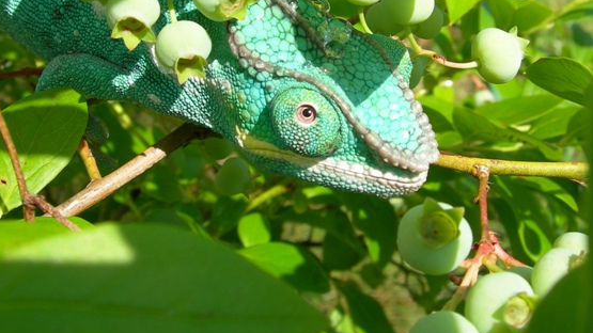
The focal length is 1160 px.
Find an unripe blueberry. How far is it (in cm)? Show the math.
Location: (434, 237)
Edge pixels: (398, 238), (472, 237)
Apparent span = √((472 − 398)² + (238 − 237)²) = 74 px
Physical span ≈ 1.2 cm
Depth = focal length × physical span ÷ apparent span = 1160 × 1.2 ÷ 74 = 18.8 cm
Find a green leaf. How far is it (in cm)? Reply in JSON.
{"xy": [124, 307], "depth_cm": 12.7}
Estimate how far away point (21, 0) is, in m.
0.246
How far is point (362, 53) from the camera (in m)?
0.207
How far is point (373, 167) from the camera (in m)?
0.207
